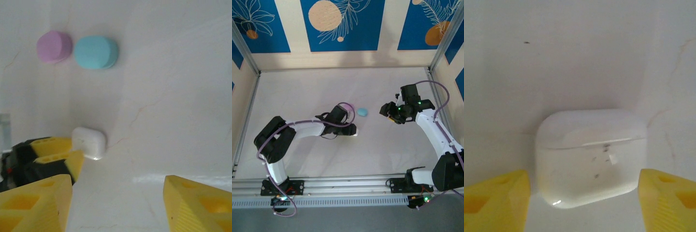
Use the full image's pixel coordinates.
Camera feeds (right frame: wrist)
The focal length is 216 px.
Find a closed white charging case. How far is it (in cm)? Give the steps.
Position in the image: (591, 158)
Edges: (589, 110), (593, 202)
Size in the image = sqrt((593 - 589)**2 + (202 - 110)**2) = 92 px
Real size ~ 4.6 cm
Depth = focal length * real size / size in the image = 216 * 4.6 / 92 = 10.8 cm
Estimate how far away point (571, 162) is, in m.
0.100
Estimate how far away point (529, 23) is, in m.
0.100
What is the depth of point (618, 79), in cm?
12.6
